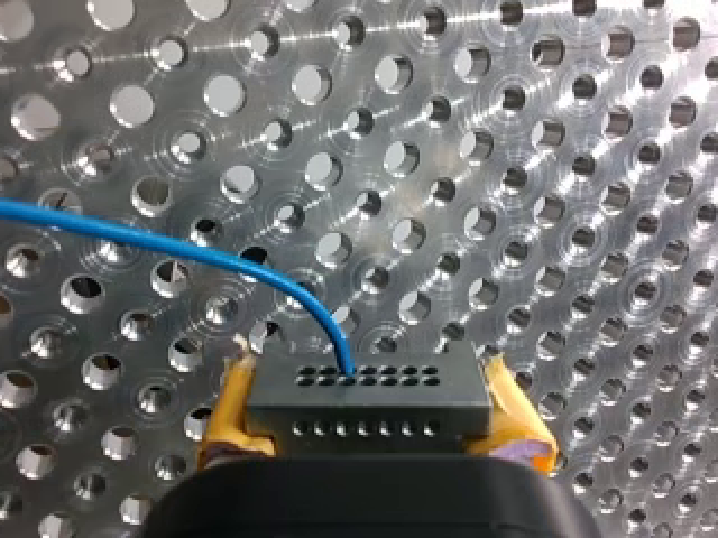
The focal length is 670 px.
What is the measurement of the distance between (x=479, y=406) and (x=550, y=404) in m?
0.096

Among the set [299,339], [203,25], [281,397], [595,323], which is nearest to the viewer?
[281,397]

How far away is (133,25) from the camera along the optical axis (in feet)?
0.476

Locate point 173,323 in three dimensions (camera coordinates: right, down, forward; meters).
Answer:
(-0.045, 0.013, 0.165)

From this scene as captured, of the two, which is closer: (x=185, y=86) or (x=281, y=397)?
(x=281, y=397)

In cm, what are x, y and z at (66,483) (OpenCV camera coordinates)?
(-7.4, 5.4, 16.9)

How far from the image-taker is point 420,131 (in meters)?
0.168

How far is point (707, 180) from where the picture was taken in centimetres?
19.4

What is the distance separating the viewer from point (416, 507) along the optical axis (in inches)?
3.06

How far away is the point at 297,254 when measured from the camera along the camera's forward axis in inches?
6.63

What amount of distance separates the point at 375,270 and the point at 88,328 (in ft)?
0.235

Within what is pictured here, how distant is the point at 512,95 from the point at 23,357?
0.441 ft

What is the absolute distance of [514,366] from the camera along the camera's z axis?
195 millimetres

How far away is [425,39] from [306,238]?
0.181 ft

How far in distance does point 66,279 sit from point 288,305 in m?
0.052

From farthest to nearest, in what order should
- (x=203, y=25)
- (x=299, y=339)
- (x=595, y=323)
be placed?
(x=595, y=323)
(x=299, y=339)
(x=203, y=25)

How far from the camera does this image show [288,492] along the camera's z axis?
0.081 meters

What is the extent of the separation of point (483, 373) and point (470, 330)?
2.23 inches

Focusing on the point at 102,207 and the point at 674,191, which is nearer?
the point at 102,207

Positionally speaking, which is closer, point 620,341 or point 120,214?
point 120,214

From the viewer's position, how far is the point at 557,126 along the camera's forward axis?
177 mm

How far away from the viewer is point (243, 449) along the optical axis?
11.8cm

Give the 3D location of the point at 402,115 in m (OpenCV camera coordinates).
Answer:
(0.011, -0.037, 0.166)
